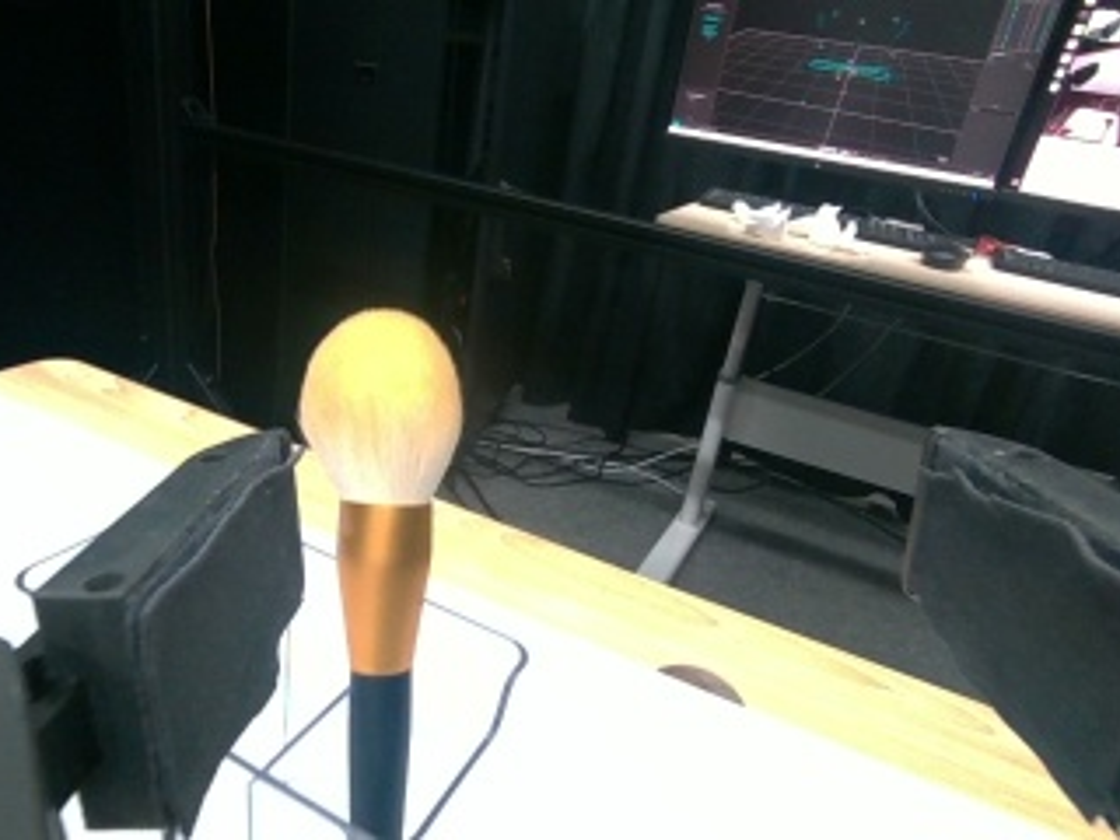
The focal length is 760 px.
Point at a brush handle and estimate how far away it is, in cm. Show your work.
Position in the image: (379, 691)
Endpoints: (351, 755), (407, 755)
Span in the image = 407 - 351 = 56 px
True span ~ 1.5 cm
Depth = focal length * true span / span in the image = 760 * 1.5 / 56 = 20.4 cm
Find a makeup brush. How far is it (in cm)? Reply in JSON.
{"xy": [379, 400], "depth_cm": 19.2}
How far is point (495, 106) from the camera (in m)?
1.567
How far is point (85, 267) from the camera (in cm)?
137.7
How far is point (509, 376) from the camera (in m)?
2.175
